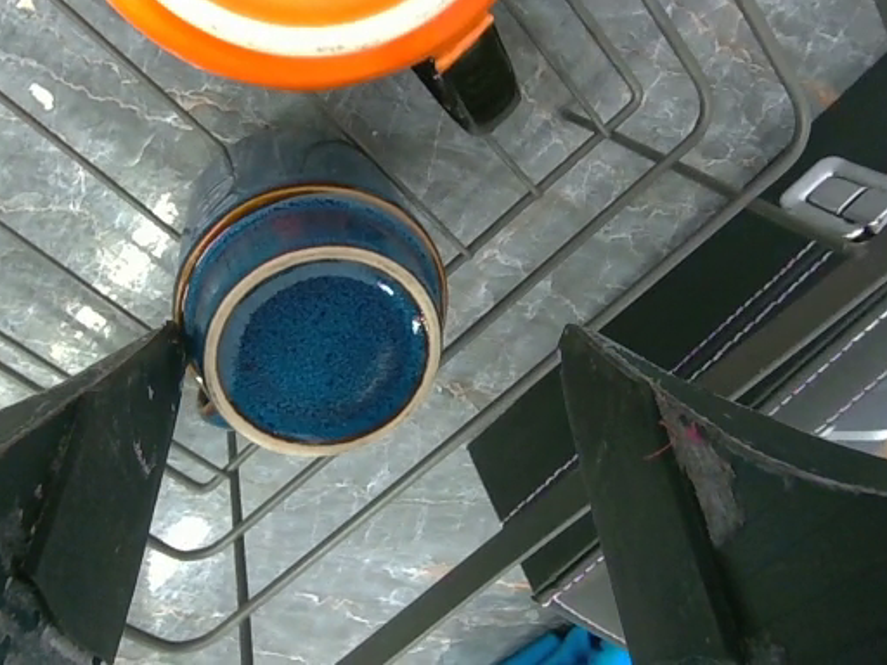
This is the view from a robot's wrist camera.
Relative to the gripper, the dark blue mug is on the left.
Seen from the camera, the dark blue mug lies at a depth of 0.13 m.
